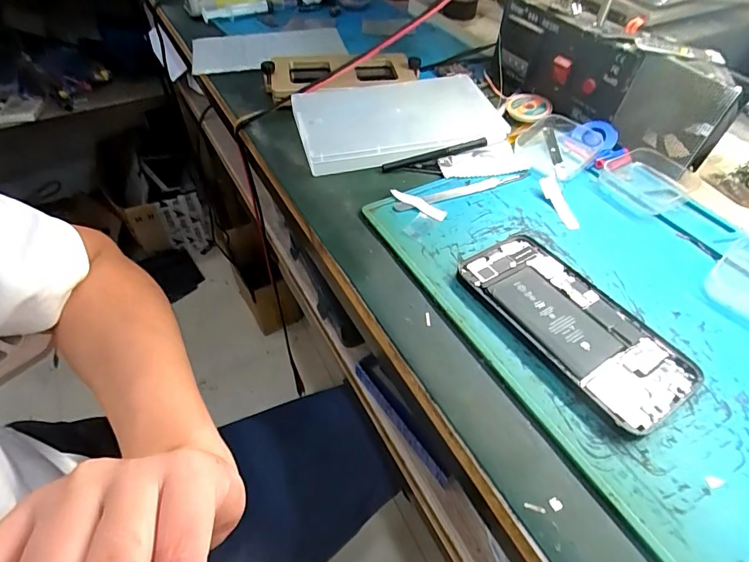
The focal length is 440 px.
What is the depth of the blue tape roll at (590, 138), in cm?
40.2
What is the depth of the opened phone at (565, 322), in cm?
27.8
